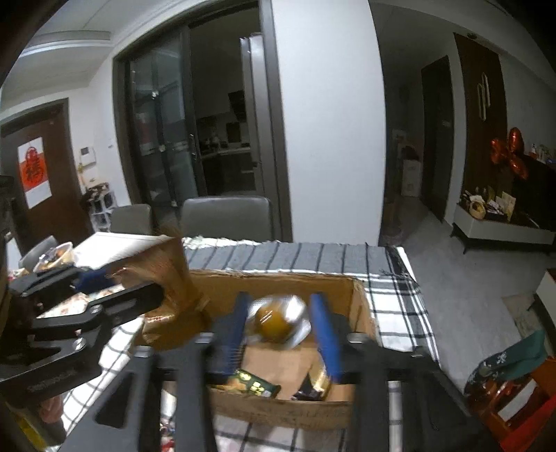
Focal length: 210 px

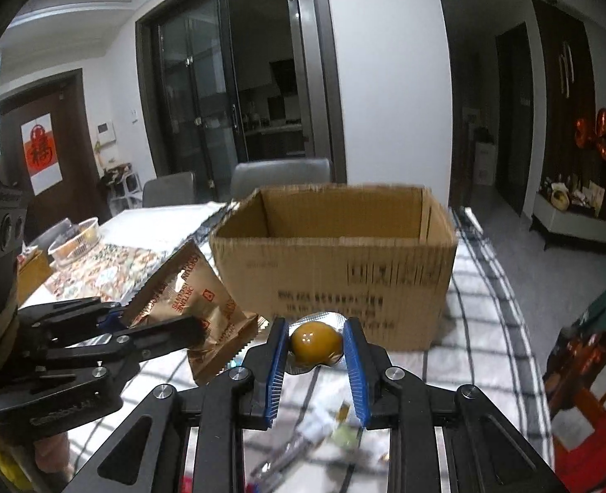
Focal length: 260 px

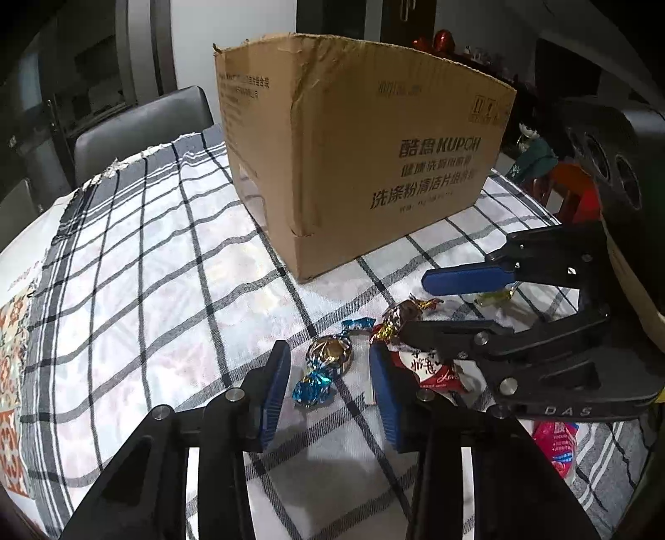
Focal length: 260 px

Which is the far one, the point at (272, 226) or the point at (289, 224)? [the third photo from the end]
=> point at (289, 224)
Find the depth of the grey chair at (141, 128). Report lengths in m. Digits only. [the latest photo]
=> 0.38
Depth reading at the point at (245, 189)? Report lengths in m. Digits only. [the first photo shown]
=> 3.50
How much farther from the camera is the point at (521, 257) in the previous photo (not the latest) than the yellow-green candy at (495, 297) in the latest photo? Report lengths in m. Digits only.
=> 1.26
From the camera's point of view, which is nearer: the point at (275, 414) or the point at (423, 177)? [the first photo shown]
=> point at (275, 414)
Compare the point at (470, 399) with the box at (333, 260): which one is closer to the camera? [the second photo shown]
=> point at (470, 399)
